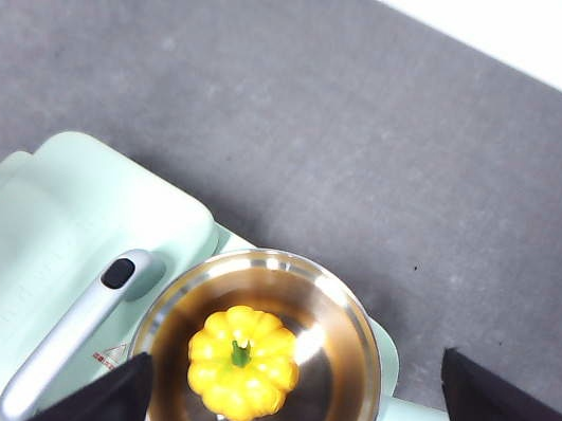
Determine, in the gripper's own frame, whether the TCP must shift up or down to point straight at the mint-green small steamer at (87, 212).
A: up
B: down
B
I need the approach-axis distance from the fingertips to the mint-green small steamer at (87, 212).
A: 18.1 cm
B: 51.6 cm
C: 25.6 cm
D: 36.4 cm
C
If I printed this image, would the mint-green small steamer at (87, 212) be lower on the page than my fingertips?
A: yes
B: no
B
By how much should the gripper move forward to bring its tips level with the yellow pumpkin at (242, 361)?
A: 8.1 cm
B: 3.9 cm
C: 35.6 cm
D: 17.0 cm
D
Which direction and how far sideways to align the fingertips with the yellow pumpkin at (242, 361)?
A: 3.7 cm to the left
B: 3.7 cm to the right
A
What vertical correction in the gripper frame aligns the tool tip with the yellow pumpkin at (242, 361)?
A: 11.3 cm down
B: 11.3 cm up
A
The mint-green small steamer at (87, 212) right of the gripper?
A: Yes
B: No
B
